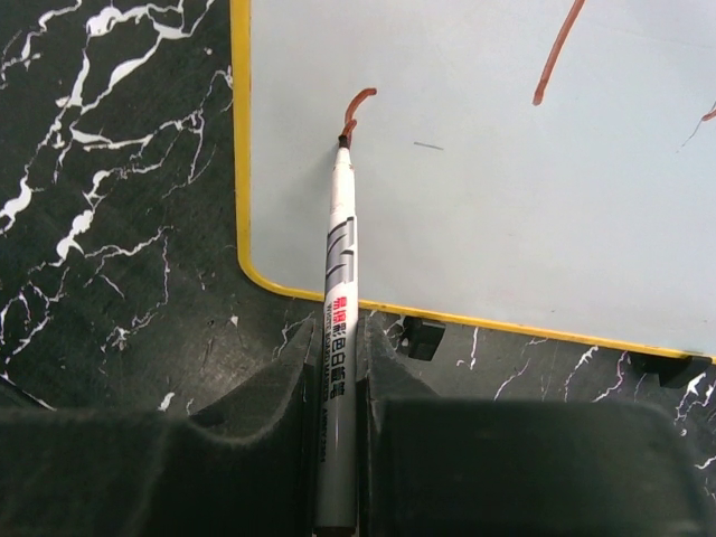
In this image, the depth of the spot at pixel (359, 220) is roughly 0.209 meters.
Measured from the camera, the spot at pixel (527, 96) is 0.160 meters away.
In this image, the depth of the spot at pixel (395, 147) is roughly 0.179 meters.
